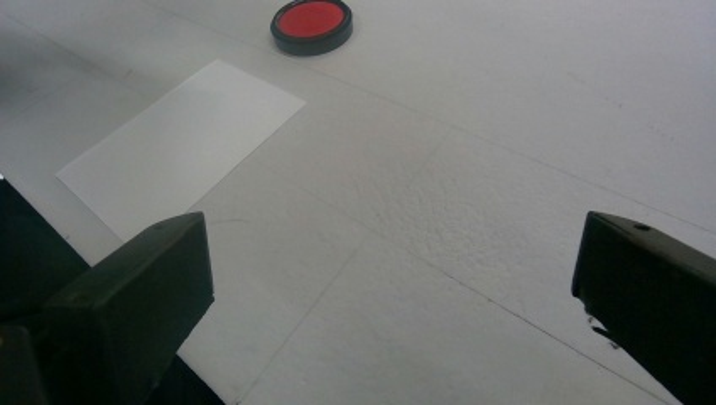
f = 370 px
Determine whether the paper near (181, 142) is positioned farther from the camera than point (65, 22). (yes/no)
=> no
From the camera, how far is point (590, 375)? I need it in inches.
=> Its depth is about 6.1 inches.
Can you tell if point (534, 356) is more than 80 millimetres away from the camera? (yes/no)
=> yes
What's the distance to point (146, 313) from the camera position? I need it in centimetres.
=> Approximately 6.3 centimetres.
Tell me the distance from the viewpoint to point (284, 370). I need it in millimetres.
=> 169 millimetres or so.
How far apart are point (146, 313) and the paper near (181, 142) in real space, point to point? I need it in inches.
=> Around 8.7 inches, point to point.
